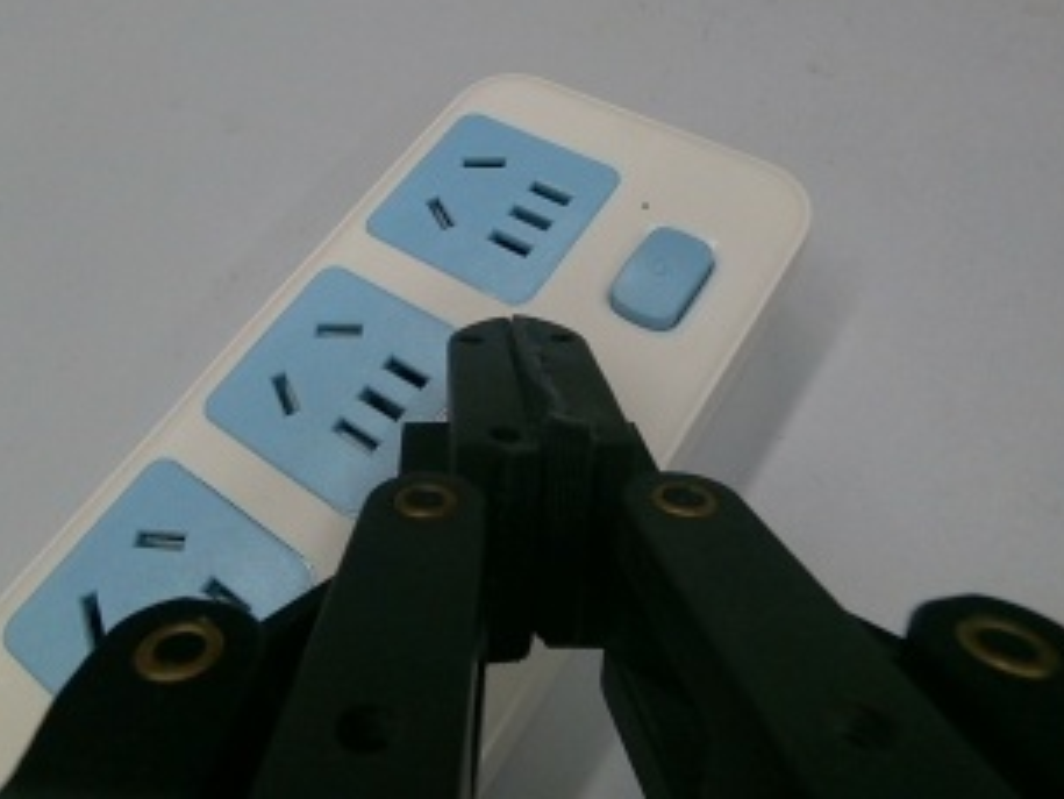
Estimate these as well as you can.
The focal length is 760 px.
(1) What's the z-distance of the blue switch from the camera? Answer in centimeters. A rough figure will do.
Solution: 12 cm.
